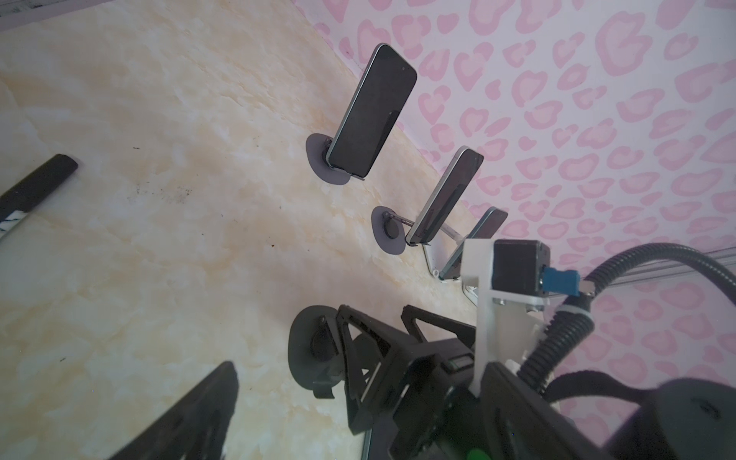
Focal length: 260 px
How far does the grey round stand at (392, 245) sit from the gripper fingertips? Approximately 348 mm.
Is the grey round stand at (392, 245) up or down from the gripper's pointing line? Down.
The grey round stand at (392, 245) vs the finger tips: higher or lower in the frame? Higher.
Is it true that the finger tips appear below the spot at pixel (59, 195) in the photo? Yes.
